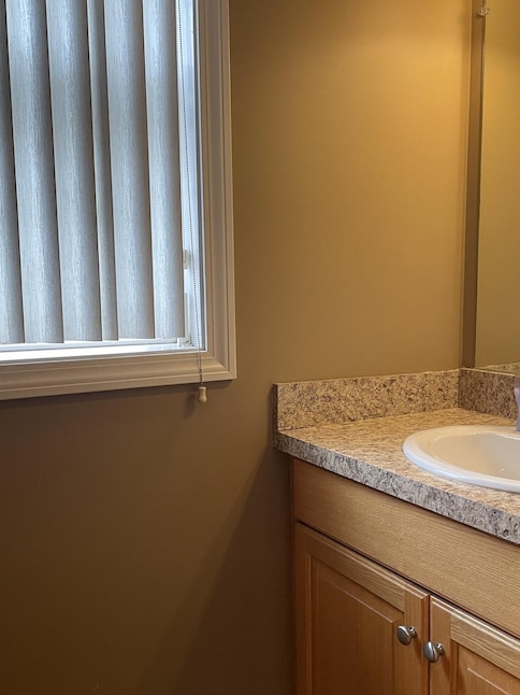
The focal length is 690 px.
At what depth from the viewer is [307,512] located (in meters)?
1.54

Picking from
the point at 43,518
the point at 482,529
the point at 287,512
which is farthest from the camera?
the point at 287,512

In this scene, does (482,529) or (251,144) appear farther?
(251,144)

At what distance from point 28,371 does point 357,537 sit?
724 mm

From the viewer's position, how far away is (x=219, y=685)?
1577 millimetres

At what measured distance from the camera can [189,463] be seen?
151 centimetres

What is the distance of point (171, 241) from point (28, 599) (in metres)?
0.79

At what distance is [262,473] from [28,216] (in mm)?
755

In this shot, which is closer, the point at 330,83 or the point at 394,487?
the point at 394,487

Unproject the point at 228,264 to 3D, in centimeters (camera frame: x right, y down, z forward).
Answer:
(-7, -18, 150)

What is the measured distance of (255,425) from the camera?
158 centimetres

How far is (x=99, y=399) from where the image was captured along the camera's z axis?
1.40 meters

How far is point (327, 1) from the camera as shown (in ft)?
5.19

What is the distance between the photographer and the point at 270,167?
1.54 meters

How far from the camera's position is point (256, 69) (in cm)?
151

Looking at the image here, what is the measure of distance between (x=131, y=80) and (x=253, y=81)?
268mm

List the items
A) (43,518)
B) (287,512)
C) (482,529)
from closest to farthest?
(482,529)
(43,518)
(287,512)

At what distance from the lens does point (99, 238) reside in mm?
1388

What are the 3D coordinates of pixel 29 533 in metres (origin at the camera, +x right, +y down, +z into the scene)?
(-0.46, 0.37, 1.35)

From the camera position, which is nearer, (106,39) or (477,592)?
(477,592)

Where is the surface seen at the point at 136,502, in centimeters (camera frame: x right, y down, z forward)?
(-26, 33, 145)

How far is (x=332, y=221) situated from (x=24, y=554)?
3.24 ft

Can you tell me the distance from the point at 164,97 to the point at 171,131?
0.07m
